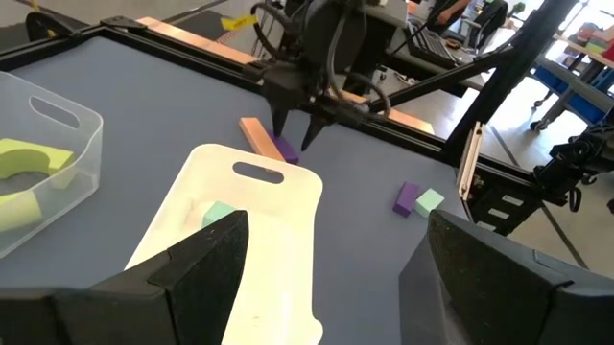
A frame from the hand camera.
Considering only the image's vertical axis, the way the teal block at (429, 200) lies from the salmon-orange bar is down.
The horizontal direction the teal block at (429, 200) must move in the image to reach the salmon-orange bar is left.
In the image, the salmon-orange bar is, relative to the purple block at (408, 193), on the left.
